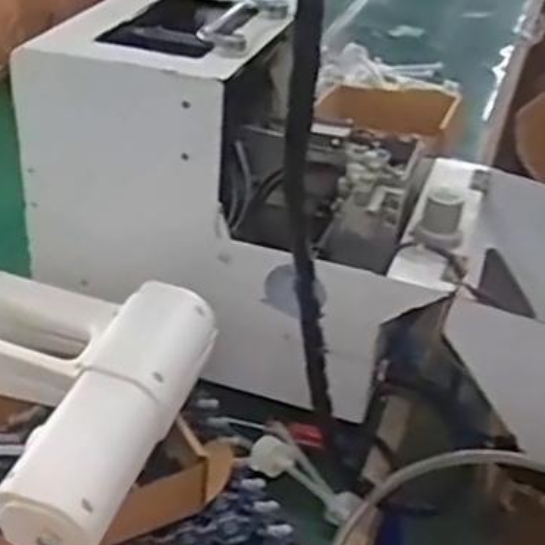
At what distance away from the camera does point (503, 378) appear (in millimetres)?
628

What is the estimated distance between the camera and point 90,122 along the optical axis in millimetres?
625

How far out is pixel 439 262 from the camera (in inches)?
24.98

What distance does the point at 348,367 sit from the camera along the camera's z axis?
670 mm

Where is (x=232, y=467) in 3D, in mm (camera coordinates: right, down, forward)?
(-30, 147, 638)

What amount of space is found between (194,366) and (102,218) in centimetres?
16.3

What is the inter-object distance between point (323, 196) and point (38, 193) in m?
0.238

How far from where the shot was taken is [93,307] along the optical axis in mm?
619

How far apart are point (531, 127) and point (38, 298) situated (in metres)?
1.342

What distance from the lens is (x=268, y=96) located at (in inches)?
27.65

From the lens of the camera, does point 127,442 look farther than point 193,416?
No

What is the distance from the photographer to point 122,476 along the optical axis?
50.3 centimetres

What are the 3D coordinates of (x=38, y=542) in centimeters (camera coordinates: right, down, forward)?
(-13.3, 15.4, 47.3)

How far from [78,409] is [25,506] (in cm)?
7.0

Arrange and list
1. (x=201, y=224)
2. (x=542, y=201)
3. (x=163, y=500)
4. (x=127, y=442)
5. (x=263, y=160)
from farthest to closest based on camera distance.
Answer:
(x=542, y=201) > (x=263, y=160) > (x=201, y=224) > (x=163, y=500) > (x=127, y=442)

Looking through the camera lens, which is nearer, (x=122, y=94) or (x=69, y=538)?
(x=69, y=538)

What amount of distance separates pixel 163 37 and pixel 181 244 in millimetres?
169

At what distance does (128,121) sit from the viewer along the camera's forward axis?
2.019 feet

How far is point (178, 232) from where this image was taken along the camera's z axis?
0.657 meters

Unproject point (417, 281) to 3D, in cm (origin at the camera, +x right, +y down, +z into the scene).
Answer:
(10.4, 0.6, 62.8)

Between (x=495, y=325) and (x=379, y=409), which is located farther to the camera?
(x=379, y=409)

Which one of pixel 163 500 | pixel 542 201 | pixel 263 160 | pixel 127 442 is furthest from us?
pixel 542 201

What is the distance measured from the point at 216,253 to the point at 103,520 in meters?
0.235
